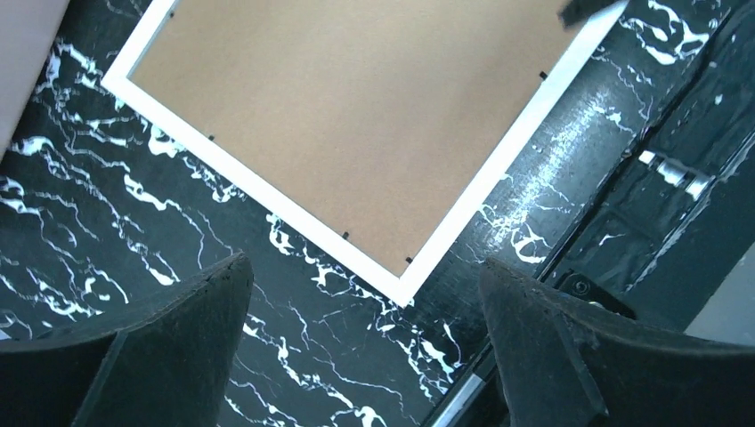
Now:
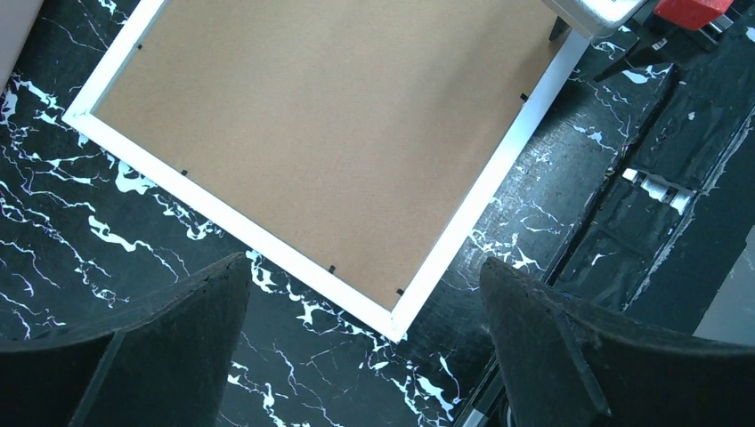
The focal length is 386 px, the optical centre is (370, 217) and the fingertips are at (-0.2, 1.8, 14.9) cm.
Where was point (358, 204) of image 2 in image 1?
[373, 174]
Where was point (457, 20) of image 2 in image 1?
out of view
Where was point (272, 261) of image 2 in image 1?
[290, 225]
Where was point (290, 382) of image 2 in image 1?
[303, 338]
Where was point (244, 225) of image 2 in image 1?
[266, 190]
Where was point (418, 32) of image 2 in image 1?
[441, 6]
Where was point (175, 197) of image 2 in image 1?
[202, 161]
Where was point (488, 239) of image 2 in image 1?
[497, 215]
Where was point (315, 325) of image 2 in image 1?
[328, 287]
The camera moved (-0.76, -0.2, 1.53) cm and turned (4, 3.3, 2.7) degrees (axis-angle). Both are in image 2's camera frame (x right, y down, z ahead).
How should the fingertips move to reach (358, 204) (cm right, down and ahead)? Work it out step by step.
Match in image 1: (373, 174)
Lens distortion: small
With the camera's turn undone = (373, 174) rotated by (-4, -3.3, -2.7) degrees = (349, 202)
Parallax in x = 349 - 358 = -9 px, too small to triangulate
Depth by eye: about 31.7 cm
Right of the camera = (x - centre x) * depth / focal length = (358 - 370) * 31.7 / 386 = -1.0 cm
Down from the camera = (y - centre y) * depth / focal length = (204 - 217) * 31.7 / 386 = -1.1 cm
From the fingertips = (right, down, depth) - fingertips = (-1.0, -1.1, 31.7) - (-0.2, 1.8, 14.9) = (-0.8, -2.9, 16.8) cm
Between the fingers? no
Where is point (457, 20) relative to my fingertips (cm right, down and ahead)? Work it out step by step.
Match in image 1: out of view, so can't triangulate
Depth by eye: about 32.2 cm
Right of the camera: about 7.3 cm
Down from the camera: about -16.6 cm
From the fingertips = (right, down, depth) - fingertips = (7.3, -16.6, 32.2) - (-0.2, 1.8, 14.9) = (7.5, -18.4, 17.3) cm
Between the fingers? no
